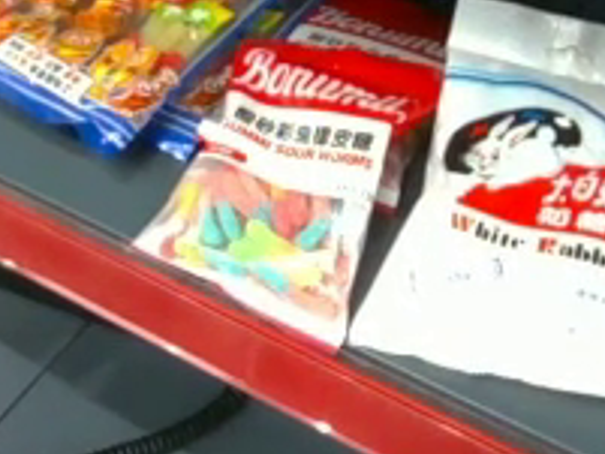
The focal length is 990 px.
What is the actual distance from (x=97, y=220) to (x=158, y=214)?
37mm

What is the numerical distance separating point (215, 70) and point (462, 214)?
194 mm

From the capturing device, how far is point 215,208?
1.699 ft

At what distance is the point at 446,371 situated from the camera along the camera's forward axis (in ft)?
1.55

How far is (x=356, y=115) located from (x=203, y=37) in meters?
0.13

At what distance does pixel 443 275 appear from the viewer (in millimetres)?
477

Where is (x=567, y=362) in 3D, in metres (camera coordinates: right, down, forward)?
(0.120, 0.061, 0.461)

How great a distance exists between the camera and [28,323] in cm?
96.7

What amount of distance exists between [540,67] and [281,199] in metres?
0.16

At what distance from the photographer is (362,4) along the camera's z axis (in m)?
0.66

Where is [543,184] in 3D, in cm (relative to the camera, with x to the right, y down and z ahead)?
(11.8, -2.1, 49.2)

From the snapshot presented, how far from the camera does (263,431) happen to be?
896 millimetres

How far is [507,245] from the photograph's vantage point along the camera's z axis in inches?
18.83

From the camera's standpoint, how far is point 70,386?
926 millimetres

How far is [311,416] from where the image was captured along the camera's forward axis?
0.50 metres

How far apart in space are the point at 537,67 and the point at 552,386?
180 mm

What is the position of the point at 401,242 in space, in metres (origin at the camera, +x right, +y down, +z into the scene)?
(0.049, 0.007, 0.496)
